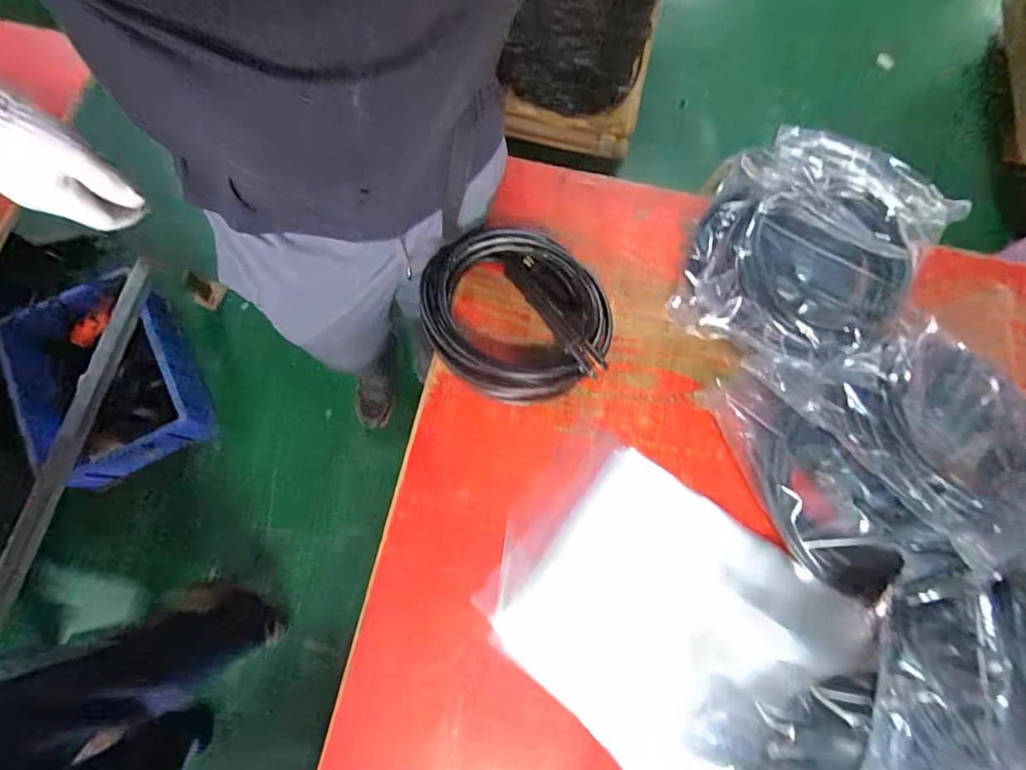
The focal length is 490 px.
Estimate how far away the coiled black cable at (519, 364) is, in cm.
64.2
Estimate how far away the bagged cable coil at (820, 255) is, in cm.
64.0
